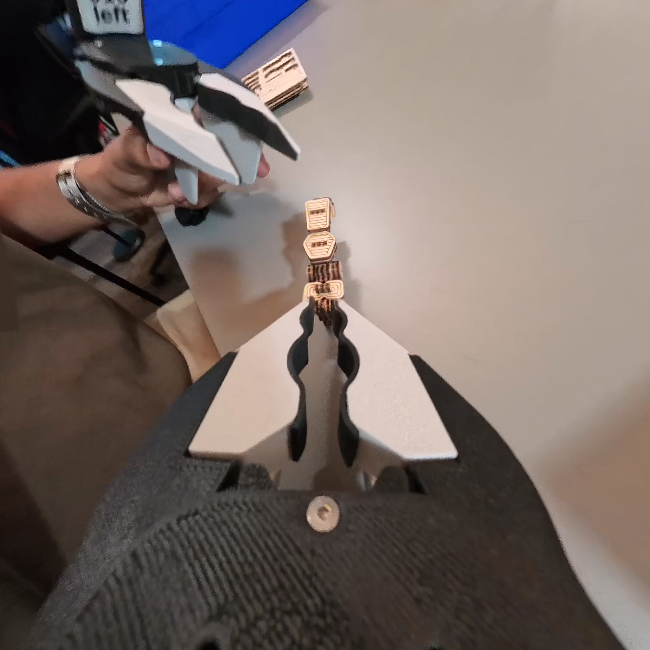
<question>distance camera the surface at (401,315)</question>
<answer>Measured from the camera, the surface at (401,315) is 167 mm away.</answer>
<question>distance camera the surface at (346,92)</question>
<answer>Measured from the camera, the surface at (346,92) is 286 mm away.</answer>
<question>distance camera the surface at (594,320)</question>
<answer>Measured from the camera, the surface at (594,320) is 131 mm away.</answer>
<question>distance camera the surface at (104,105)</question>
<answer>Measured from the camera, the surface at (104,105) is 164 mm away.</answer>
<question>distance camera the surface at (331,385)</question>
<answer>Measured from the camera, the surface at (331,385) is 163 mm away.</answer>
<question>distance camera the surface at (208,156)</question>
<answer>Measured from the camera, the surface at (208,156) is 155 mm away.</answer>
